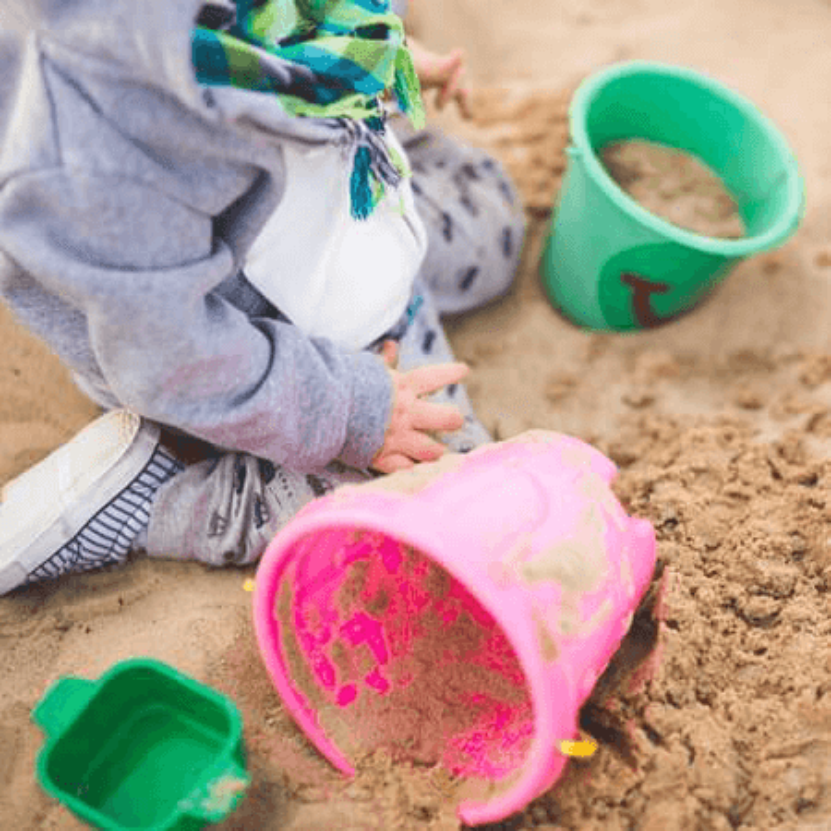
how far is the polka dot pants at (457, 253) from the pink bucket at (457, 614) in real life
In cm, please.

25.9 centimeters

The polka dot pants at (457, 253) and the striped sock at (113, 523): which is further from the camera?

The polka dot pants

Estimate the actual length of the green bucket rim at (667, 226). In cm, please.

14.6 centimeters

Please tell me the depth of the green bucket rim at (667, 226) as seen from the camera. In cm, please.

88.3 centimeters

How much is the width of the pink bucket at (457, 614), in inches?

6.4 inches

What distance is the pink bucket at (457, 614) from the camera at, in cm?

78.4 centimeters

